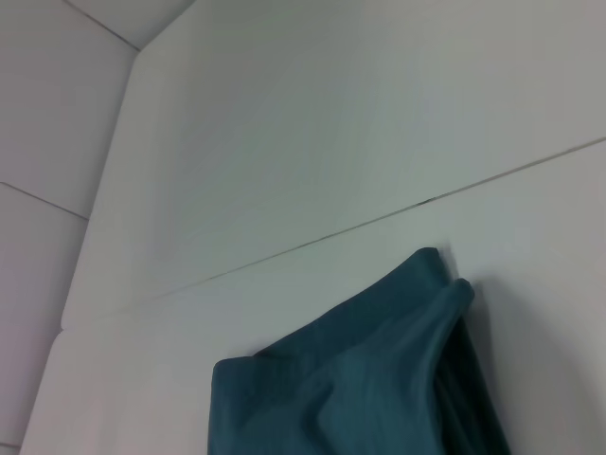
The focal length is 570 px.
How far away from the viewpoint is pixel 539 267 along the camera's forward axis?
37.3 centimetres

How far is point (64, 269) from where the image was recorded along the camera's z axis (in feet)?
3.255

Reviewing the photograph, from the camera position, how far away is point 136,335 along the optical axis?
73.0cm

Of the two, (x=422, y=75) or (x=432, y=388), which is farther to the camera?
(x=422, y=75)

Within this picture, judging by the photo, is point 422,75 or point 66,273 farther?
point 66,273

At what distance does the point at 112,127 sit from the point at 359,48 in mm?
676

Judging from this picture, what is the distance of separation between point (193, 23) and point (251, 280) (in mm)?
629

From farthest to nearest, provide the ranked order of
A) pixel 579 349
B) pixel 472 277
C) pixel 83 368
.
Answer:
pixel 83 368
pixel 472 277
pixel 579 349

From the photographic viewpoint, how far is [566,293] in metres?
0.354

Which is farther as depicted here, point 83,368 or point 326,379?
point 83,368

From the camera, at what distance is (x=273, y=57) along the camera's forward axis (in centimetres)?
76.3

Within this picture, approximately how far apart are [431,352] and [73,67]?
980 millimetres

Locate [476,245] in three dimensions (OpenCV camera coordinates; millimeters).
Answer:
(121, 12, 414)

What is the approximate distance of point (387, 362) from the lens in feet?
1.268

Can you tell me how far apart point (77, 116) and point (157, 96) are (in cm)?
17.4

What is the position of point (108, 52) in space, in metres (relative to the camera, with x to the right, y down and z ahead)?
(-0.403, -0.355, 1.164)

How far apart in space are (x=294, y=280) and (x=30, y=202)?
0.635m

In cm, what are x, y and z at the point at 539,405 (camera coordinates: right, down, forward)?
(13.5, 10.3, 33.9)

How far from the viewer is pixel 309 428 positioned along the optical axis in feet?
1.374

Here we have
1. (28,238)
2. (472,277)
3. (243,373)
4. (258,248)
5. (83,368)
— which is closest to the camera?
(472,277)

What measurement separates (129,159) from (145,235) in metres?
0.228

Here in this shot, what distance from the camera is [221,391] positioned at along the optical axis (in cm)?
49.8

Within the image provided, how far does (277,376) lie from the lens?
497mm
